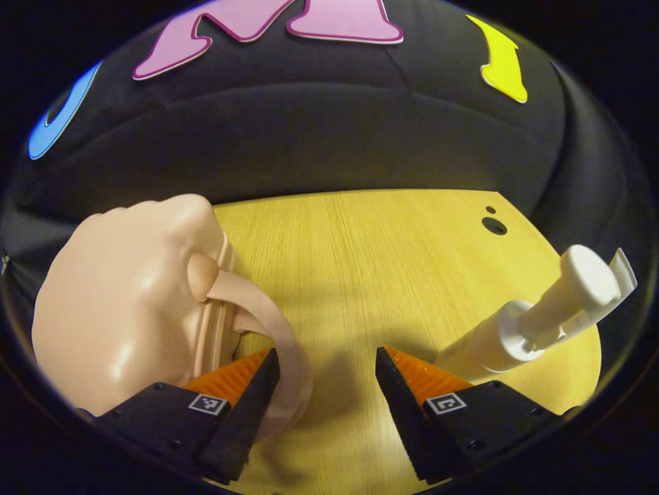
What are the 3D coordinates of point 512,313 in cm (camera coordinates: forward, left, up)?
(8.4, -9.9, -3.9)

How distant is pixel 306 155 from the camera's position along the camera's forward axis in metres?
0.33

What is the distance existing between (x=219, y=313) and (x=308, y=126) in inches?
11.51

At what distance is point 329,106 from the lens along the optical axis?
0.825 feet

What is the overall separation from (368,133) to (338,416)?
406 mm

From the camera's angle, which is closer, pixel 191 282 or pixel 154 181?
pixel 191 282

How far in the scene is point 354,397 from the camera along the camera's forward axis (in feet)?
0.53

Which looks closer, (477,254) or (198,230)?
(198,230)

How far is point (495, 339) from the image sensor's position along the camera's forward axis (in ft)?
0.27

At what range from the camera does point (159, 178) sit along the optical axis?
0.973 feet

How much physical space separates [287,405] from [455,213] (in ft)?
1.37

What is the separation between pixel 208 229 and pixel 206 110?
21.7 cm

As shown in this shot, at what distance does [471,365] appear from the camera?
101 mm

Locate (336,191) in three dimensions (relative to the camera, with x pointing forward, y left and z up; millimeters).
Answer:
(417, -13, 122)

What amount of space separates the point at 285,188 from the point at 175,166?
211mm

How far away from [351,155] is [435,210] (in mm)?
189

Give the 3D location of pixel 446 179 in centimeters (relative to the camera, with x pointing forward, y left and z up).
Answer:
(39.7, -24.2, 16.3)

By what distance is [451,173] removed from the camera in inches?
15.06

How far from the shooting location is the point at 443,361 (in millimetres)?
144

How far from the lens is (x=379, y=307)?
240mm

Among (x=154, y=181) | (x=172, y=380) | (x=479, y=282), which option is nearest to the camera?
(x=172, y=380)

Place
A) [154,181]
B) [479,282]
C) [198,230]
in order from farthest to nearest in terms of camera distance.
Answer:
[154,181]
[479,282]
[198,230]

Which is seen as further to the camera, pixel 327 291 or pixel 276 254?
pixel 276 254
